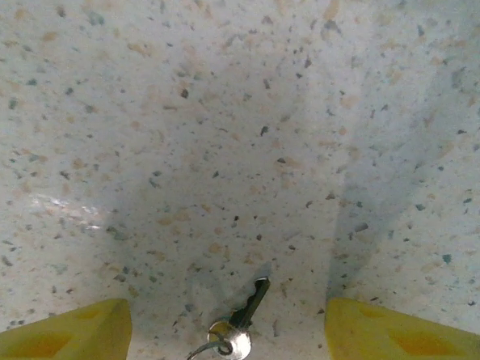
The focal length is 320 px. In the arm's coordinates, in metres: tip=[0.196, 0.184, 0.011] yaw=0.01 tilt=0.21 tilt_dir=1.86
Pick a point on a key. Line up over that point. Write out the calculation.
Key: at (244, 321)
Going straight down, the gripper lands at: (227, 306)
Error right in the image ≈ 0.006 m
Error up in the image ≈ -0.004 m
Image right, in the arm's axes = (cos(yaw), sin(yaw)) = (cos(0.01), sin(0.01)) = (1.000, 0.010)
Image up, in the arm's axes = (-sin(yaw), cos(yaw)) = (-0.010, 1.000)
Move = error right · image right + error up · image up = 0.006 · (1.000, 0.010) + (-0.004) · (-0.010, 1.000) = (0.006, -0.004) m
New position = tip + move = (0.196, 0.184) + (0.006, -0.004) = (0.202, 0.180) m
Length of the move = √(0.006² + (-0.004)²) = 0.007 m
Lined up already (within 0.02 m)? 0.007 < 0.02, so yes
